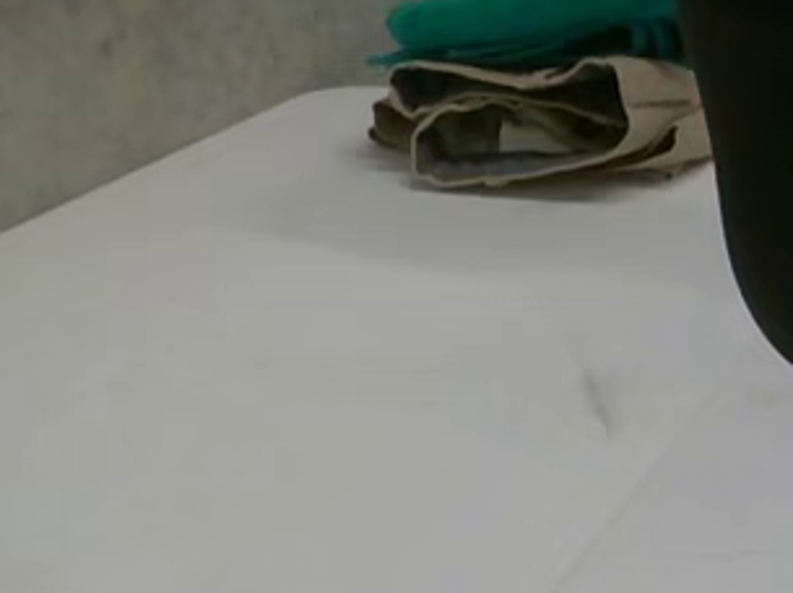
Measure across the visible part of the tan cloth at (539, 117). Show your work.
True size ≈ 6.4 cm
Opposite edges: (538, 70), (541, 176)
Size in pixels = √((541 - 538)² + (176 - 70)²) = 106 px
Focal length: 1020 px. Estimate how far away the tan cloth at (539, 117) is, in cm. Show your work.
Depth = focal length × true size / size in pixels = 1020 × 6.4 / 106 = 61.6 cm
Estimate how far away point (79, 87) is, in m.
0.817
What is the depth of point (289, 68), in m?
0.987
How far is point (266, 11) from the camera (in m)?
0.958
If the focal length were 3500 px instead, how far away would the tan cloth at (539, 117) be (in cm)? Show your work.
Depth = focal length × true size / size in pixels = 3500 × 6.4 / 106 = 211.3 cm
